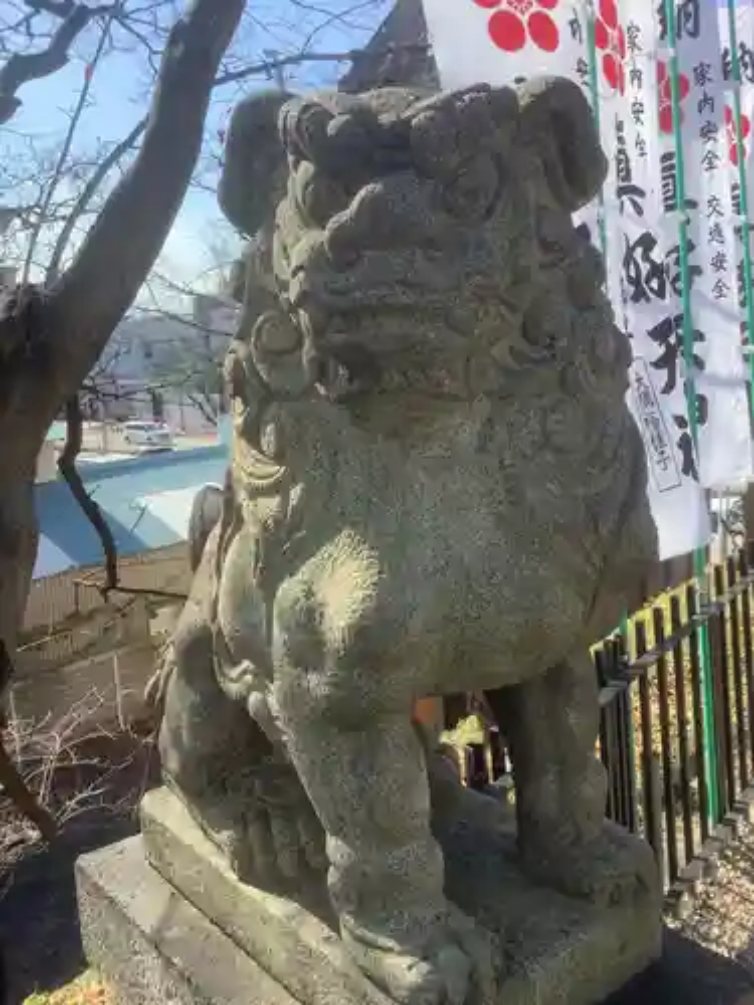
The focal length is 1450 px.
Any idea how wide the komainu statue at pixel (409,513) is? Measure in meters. about 0.378 m
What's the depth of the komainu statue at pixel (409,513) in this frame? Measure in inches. about 50.2 in
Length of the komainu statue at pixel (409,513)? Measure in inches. about 31.5 in
